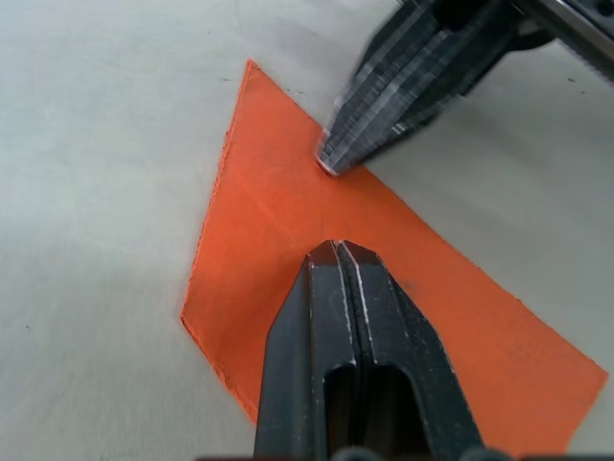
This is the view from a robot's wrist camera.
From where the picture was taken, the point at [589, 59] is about 9 cm away.
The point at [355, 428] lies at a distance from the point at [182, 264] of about 6 cm.
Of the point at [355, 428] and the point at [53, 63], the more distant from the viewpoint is the point at [53, 63].
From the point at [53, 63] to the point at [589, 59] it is 15 cm.
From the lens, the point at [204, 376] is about 9 cm away.
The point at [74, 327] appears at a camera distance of 9 cm.
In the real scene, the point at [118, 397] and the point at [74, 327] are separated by 2 cm, point to point.
